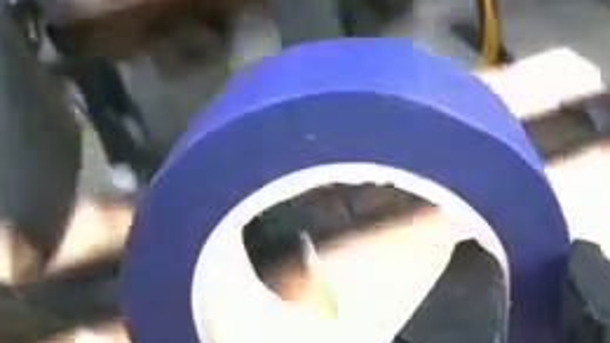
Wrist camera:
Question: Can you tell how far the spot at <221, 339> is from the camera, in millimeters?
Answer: 112 mm

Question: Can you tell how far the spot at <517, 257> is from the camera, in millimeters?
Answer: 97 mm

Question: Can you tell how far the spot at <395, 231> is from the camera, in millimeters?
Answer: 629 mm

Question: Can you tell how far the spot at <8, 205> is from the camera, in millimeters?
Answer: 147 mm

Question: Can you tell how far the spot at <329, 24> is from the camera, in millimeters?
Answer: 159 mm

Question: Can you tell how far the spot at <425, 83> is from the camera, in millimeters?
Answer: 100 mm

